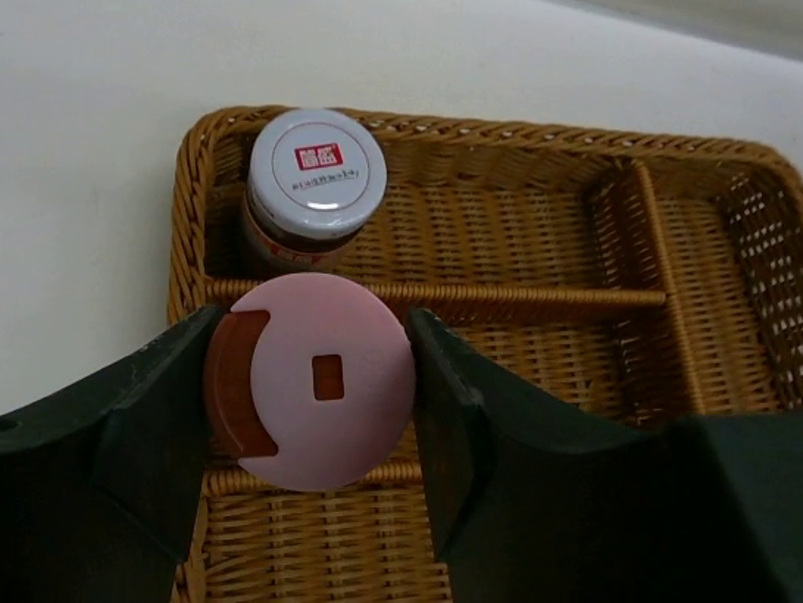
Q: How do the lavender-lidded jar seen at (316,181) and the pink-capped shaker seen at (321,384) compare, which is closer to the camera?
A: The pink-capped shaker
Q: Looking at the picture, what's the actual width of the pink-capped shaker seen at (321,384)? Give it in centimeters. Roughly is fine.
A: About 5cm
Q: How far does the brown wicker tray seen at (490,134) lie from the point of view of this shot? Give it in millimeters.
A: About 335mm
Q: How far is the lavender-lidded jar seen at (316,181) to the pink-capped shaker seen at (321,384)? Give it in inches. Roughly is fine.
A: About 6in
